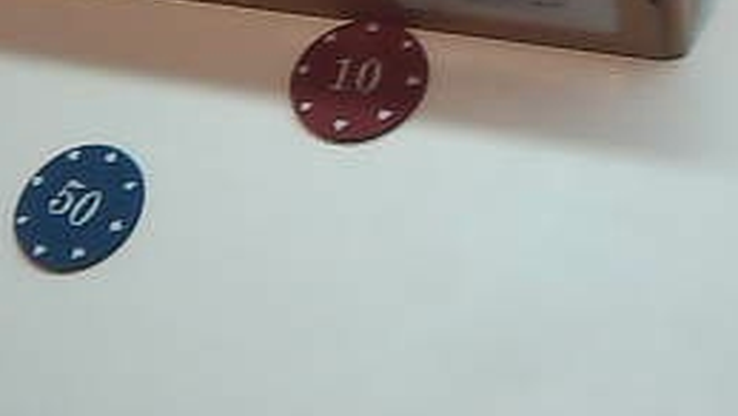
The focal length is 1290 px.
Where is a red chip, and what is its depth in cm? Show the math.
Position in the image: (363, 75)
Opposite edges: (292, 81), (425, 81)
Span in pixels = 425 - 292 = 133 px
Actual span: about 3.8 cm
Distance = focal length * actual span / span in pixels = 1290 * 3.8 / 133 = 36.9 cm
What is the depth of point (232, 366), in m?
0.317
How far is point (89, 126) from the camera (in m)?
0.376
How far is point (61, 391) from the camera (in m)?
0.328
